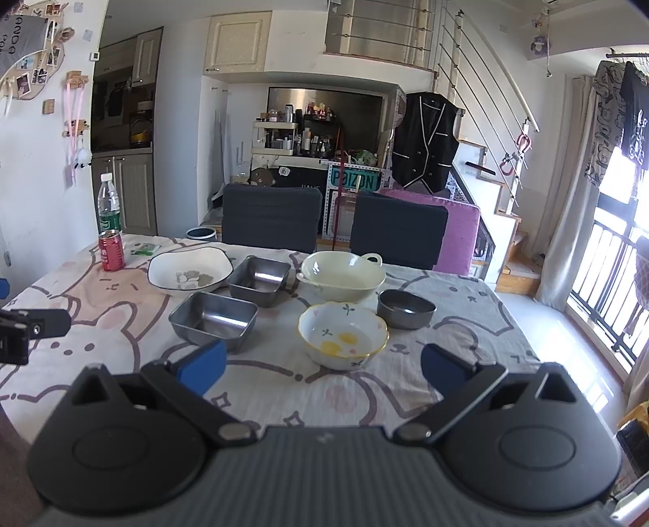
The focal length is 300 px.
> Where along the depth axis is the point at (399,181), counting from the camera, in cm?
214.8 cm.
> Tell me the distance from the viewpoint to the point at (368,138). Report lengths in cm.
250.1 cm.
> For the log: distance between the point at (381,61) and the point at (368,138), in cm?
79.6 cm.
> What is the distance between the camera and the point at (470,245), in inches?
85.5 in.
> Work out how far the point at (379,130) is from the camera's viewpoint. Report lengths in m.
2.371 m.
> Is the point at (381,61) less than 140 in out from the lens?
Yes.
